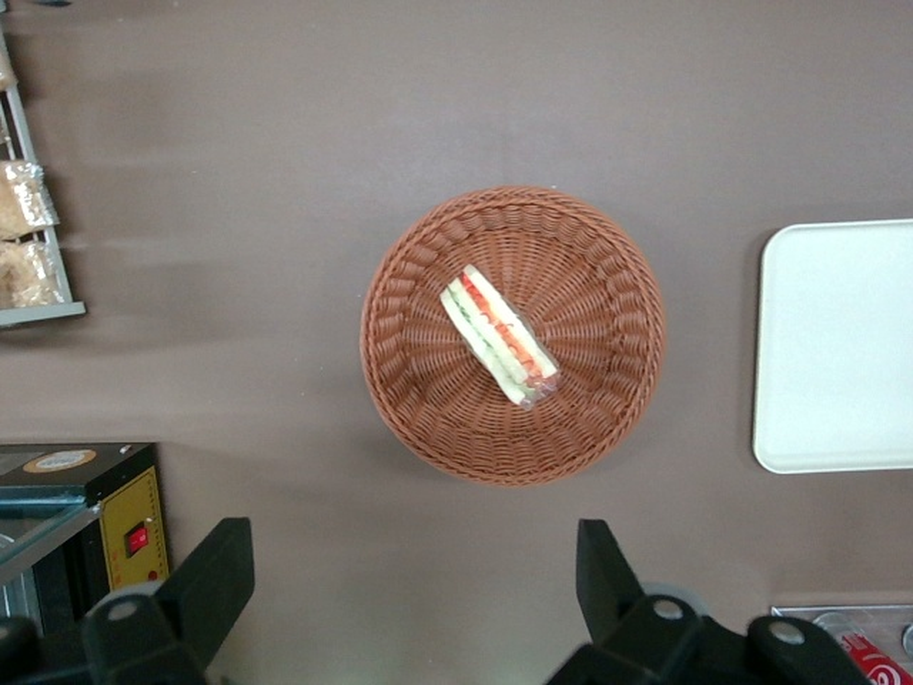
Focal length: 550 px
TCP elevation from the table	42.8 centimeters
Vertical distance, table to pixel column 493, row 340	10.0 centimeters
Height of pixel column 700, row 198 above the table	0.0 centimeters
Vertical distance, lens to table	57.9 centimeters
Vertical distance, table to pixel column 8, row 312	6.8 centimeters
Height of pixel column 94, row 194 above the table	0.0 centimeters
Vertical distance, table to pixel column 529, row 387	12.6 centimeters
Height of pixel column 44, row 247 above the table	3.3 centimeters
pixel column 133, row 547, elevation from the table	7.3 centimeters
